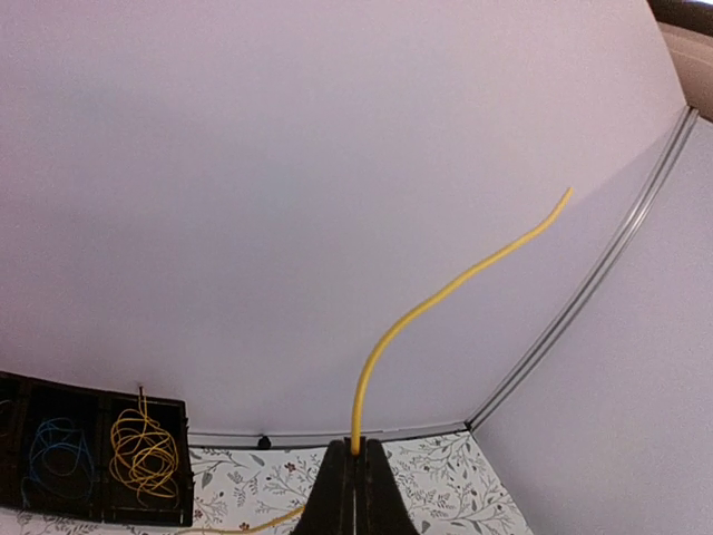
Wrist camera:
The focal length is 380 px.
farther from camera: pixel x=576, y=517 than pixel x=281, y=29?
yep
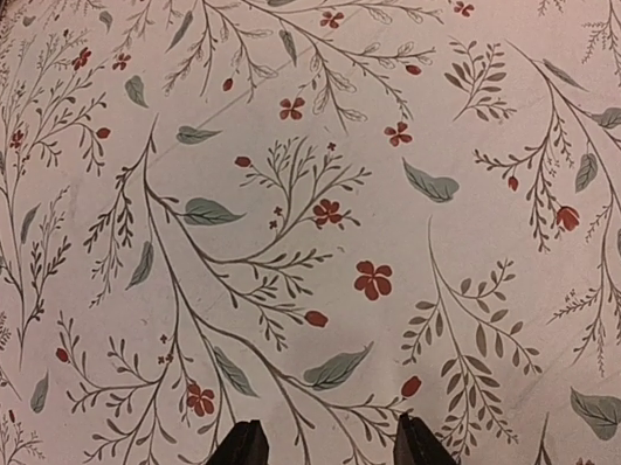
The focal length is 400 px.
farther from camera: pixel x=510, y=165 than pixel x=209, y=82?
nope
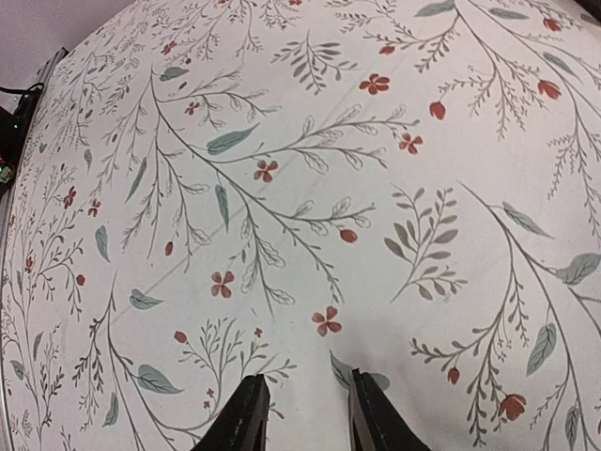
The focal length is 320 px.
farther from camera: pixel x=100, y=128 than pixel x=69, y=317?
yep
